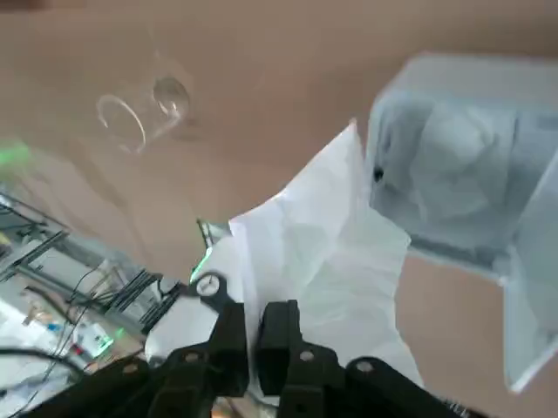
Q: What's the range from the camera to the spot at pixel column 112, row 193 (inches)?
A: about 30.1 in
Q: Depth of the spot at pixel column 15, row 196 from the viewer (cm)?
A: about 108.3 cm
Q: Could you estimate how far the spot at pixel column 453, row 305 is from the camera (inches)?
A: about 19.0 in
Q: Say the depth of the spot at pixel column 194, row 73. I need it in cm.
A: about 45.1 cm
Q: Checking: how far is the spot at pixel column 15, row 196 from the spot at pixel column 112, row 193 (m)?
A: about 0.575 m
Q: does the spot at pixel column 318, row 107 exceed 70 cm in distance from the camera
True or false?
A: false
